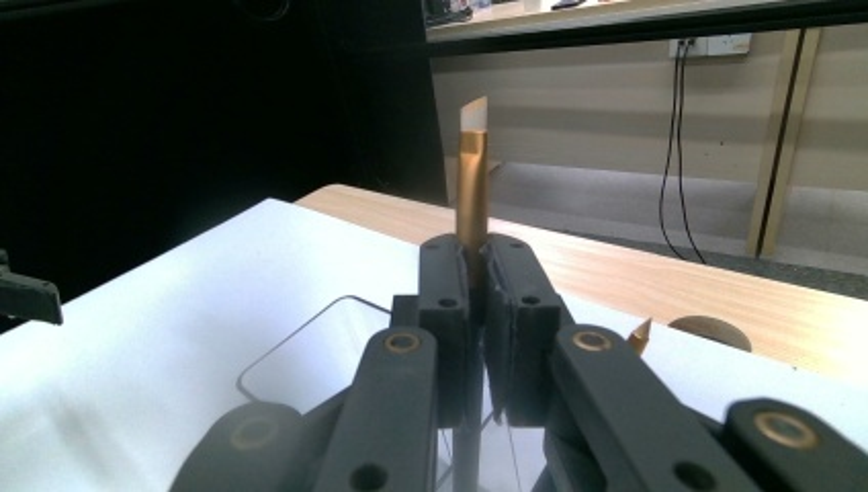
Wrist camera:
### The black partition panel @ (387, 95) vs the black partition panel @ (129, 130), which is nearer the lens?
the black partition panel @ (129, 130)

